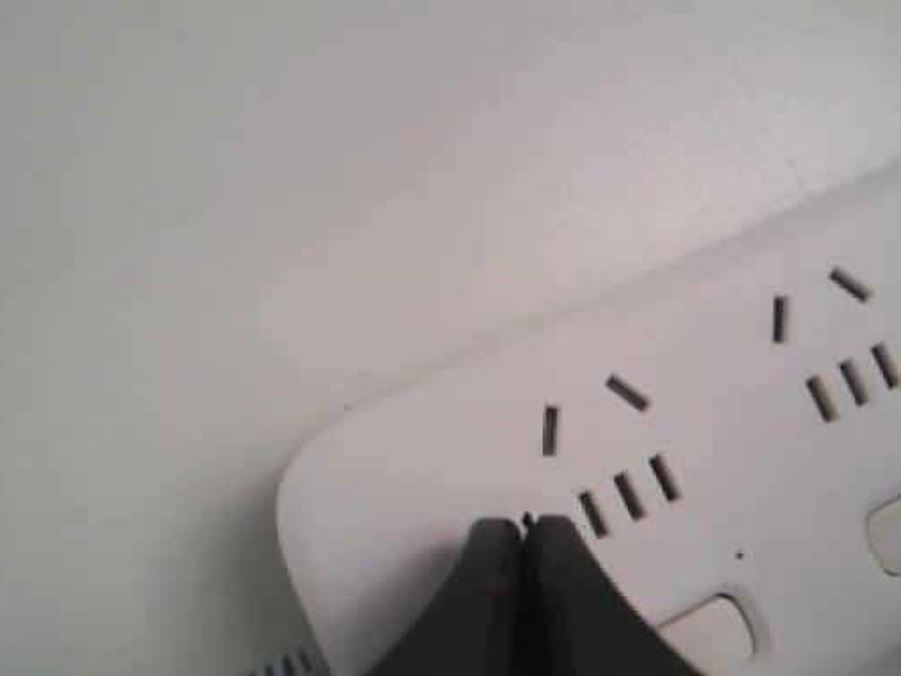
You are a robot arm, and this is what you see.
Question: Next target the power strip at 804,439: what gripper-frame move gets the fingertips there? Answer in a sentence.
Answer: In the tool frame, the power strip at 804,439 is offset from the fingertips by 4.5 cm to the right, 1.5 cm up and 2.8 cm forward.

